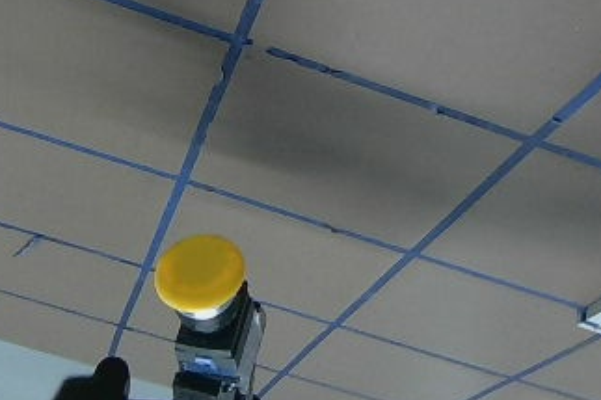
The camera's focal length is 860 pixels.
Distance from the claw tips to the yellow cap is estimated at 41.3 cm.
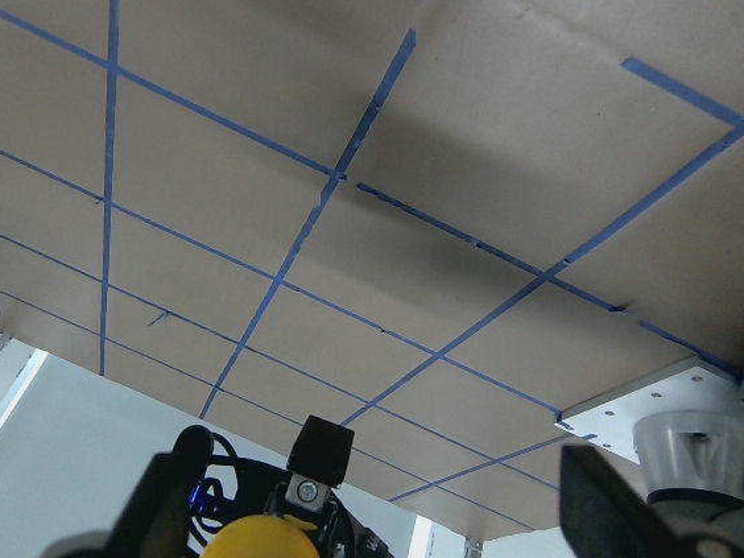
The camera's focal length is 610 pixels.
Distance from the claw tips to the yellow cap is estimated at 5.3 cm.
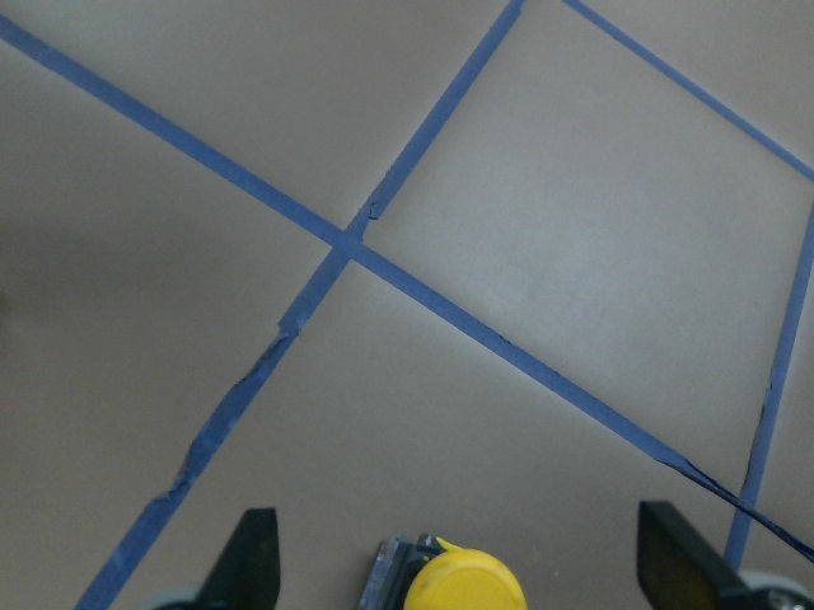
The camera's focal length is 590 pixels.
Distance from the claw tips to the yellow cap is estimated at 6.1 cm.
